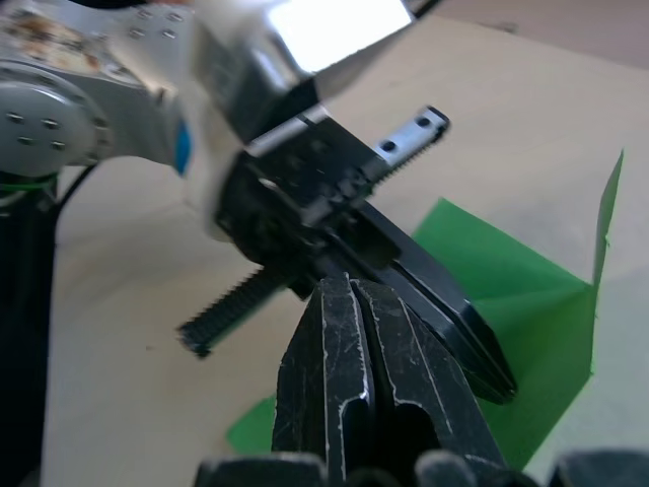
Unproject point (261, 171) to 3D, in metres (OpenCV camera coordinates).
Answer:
(-0.019, -0.020, 0.117)

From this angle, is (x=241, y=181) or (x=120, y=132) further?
(x=120, y=132)

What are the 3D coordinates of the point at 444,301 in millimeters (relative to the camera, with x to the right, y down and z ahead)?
(35, 18, 118)

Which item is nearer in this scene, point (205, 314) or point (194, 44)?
point (194, 44)

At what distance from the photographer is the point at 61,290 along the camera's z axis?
0.812 feet

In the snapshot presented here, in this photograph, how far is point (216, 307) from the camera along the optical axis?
0.127 metres

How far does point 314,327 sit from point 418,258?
0.065 meters

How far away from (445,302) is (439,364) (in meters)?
0.056

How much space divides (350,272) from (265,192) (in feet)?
0.119

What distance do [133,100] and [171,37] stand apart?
0.090ft

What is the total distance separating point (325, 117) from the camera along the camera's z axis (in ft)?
0.406

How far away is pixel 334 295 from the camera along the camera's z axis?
0.077 m

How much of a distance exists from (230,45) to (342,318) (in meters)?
0.056

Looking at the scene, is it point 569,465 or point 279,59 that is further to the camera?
point 279,59

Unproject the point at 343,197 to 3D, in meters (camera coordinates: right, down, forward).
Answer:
(0.005, -0.013, 0.117)

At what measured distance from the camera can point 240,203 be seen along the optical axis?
0.413 ft

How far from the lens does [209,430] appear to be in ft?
0.529

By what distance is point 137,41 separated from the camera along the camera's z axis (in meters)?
0.144

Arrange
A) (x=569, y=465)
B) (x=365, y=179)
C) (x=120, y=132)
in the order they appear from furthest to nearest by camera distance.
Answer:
(x=120, y=132) → (x=365, y=179) → (x=569, y=465)

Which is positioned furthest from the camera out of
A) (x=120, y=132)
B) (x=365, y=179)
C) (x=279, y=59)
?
(x=120, y=132)

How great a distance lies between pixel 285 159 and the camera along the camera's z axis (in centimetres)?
11.8

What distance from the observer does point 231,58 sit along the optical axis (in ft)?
0.262
